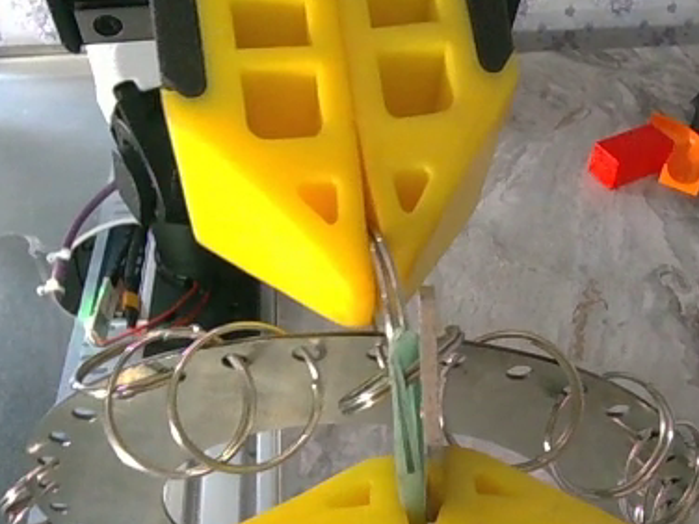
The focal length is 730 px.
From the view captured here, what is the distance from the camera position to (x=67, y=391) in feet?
1.483

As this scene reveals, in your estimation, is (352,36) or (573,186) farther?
(573,186)

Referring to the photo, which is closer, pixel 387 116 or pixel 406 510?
pixel 406 510

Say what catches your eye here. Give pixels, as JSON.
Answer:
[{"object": "key", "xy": [411, 407]}, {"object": "keyring", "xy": [307, 415]}]

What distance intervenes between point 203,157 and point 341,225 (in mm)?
21

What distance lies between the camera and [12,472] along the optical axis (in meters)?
0.419

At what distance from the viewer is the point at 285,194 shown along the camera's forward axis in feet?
0.314

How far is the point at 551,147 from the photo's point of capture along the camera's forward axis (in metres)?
0.599

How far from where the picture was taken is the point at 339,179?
97 mm

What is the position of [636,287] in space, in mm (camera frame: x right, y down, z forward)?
(199, 18, 490)

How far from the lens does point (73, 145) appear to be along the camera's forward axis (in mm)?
617

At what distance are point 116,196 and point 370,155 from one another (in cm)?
50.9

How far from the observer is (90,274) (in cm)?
52.3

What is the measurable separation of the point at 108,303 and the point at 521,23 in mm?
510

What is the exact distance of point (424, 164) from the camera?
98 millimetres

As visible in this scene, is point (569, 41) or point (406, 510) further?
point (569, 41)

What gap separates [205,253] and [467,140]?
387 mm

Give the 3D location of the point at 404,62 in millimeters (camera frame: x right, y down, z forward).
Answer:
(8, -29, 102)
